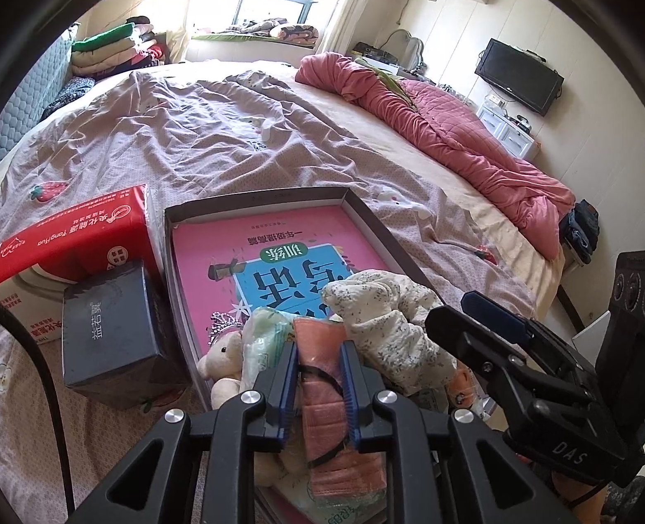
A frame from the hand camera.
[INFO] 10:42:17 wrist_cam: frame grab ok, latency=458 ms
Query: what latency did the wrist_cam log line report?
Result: 458 ms
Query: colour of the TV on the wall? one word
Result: black
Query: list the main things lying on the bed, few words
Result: red box, dark box, tray with book, plush toy, patterned cloth, quilt, folded clothes
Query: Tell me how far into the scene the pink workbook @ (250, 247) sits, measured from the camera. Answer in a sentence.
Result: The depth is 24.2 centimeters.
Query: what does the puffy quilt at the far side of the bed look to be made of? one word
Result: fabric
